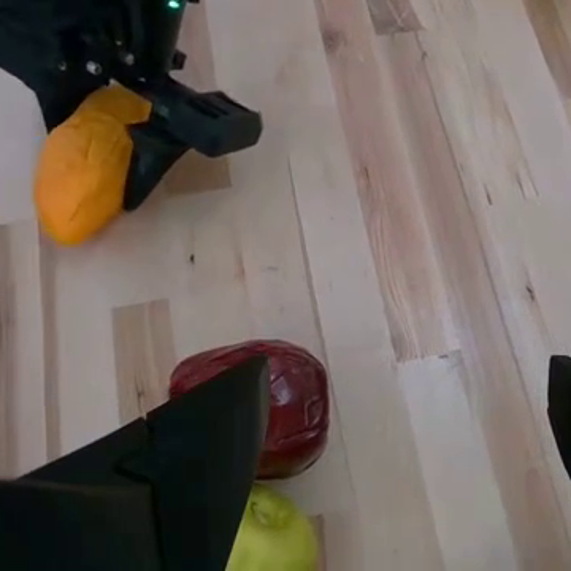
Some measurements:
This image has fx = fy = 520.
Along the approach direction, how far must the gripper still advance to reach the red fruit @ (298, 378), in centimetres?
13.8 centimetres.

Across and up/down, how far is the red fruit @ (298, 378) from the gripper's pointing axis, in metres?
Left 0.043 metres, then down 0.082 metres.

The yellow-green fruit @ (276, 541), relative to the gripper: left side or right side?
Left.

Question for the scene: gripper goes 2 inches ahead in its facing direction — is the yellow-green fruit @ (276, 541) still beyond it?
Yes.

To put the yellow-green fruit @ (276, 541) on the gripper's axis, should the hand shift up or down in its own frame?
Down.

